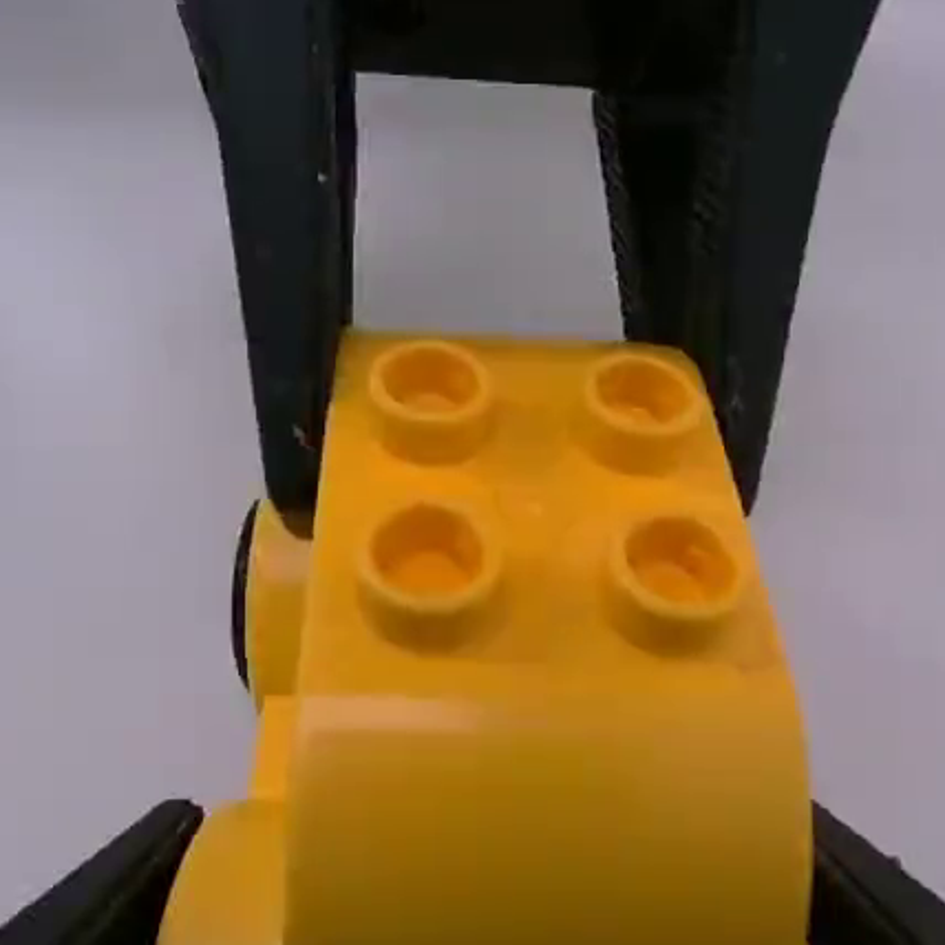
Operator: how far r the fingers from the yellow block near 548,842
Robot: Approx. 4.3 centimeters
